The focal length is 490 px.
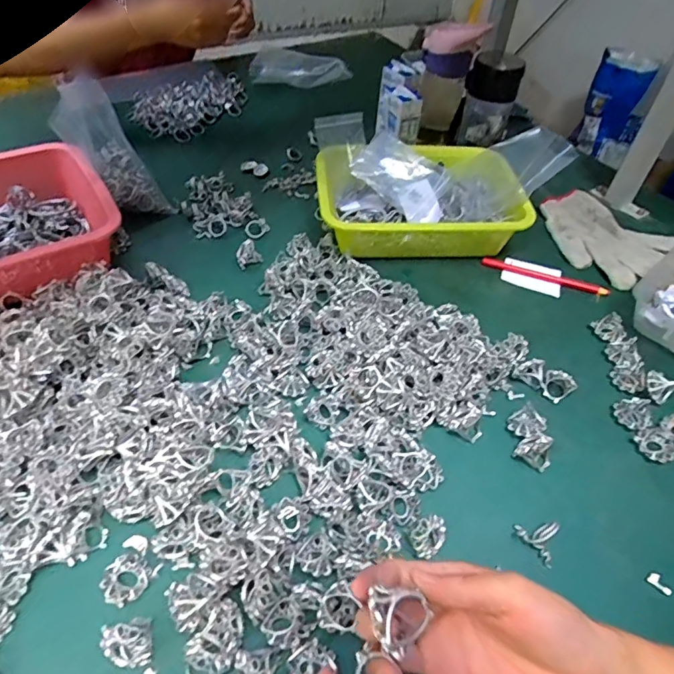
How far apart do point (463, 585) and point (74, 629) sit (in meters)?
0.291

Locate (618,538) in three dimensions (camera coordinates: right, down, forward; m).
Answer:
(0.239, 0.172, 0.417)

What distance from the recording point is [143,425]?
43.0cm

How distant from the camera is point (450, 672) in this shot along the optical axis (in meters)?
0.253

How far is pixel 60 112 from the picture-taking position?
0.616 meters

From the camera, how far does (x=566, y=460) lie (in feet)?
1.521

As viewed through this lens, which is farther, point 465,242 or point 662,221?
point 662,221

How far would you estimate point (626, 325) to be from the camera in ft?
1.947

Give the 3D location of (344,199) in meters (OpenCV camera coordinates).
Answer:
(0.011, -0.197, 0.705)

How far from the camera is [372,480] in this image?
0.424m

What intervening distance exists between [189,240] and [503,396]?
1.499 feet

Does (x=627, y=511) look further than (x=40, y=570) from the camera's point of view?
Yes

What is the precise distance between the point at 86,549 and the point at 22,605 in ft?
0.171

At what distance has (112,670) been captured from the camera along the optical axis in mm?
341

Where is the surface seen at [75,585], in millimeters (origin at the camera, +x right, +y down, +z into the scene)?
(-199, 189, 372)

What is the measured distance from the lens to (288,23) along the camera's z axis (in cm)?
221.2

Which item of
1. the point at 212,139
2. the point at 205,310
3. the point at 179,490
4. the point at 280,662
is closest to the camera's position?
the point at 280,662

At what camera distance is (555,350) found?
0.583 m

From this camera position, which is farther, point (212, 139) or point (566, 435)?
point (212, 139)

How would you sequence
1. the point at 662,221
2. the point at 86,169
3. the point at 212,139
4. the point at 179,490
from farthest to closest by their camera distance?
the point at 212,139, the point at 662,221, the point at 86,169, the point at 179,490

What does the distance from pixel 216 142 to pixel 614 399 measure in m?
0.738

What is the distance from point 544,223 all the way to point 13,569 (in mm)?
747

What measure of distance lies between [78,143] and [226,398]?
40.9 centimetres
